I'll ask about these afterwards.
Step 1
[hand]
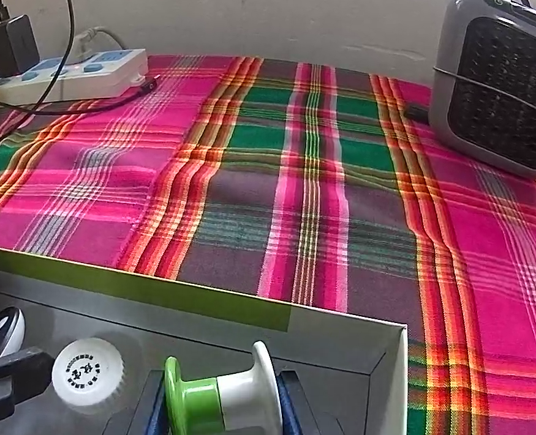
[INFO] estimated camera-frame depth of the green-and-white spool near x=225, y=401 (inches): 3.7
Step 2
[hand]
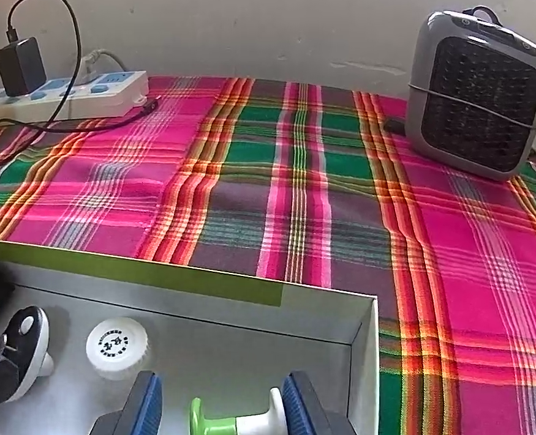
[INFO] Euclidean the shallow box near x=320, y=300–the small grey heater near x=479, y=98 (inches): 9.0
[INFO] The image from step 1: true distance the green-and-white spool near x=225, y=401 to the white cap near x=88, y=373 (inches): 1.9
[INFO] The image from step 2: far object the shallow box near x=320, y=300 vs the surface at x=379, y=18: surface at x=379, y=18
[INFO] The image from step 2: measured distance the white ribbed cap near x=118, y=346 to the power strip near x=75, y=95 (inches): 12.0
